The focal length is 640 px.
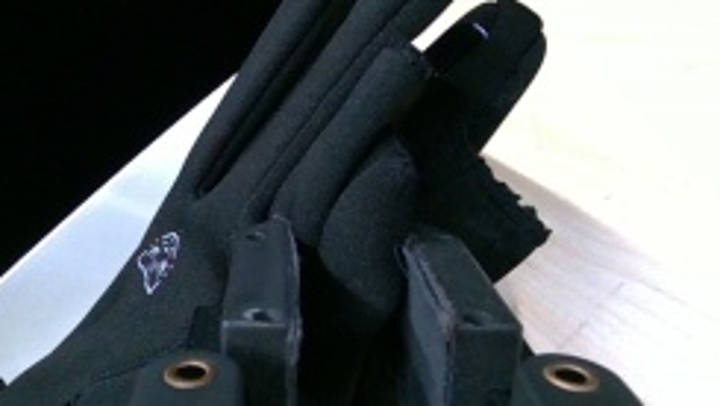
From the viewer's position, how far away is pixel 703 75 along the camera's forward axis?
36.6cm

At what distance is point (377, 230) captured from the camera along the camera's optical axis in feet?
0.30

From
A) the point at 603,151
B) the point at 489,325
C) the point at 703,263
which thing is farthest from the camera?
the point at 603,151

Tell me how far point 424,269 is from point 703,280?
9.94 inches

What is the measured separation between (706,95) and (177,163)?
0.951 feet

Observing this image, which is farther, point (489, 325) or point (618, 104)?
point (618, 104)

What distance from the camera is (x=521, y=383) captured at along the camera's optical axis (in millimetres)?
70

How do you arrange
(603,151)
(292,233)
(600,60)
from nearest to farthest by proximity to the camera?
(292,233) < (603,151) < (600,60)

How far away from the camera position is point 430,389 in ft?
0.26

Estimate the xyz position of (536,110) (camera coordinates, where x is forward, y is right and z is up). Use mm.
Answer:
(399, 103, 55)

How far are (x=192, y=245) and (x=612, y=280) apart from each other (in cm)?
24.0

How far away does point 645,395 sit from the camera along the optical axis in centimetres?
27.5

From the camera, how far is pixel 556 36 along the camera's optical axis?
43.1 centimetres

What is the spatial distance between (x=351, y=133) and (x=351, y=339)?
0.098 ft

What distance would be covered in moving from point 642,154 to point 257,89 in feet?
0.92

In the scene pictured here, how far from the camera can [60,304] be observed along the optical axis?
0.37 m

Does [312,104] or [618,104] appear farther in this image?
[618,104]

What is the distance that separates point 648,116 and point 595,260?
0.09 metres

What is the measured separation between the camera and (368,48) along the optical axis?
99 mm

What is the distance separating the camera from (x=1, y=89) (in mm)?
680

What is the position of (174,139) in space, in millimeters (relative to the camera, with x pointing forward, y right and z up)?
(369, -110, 37)

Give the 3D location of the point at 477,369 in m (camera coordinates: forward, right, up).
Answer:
(0.074, 0.013, -0.019)

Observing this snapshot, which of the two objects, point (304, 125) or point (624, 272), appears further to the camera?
point (624, 272)
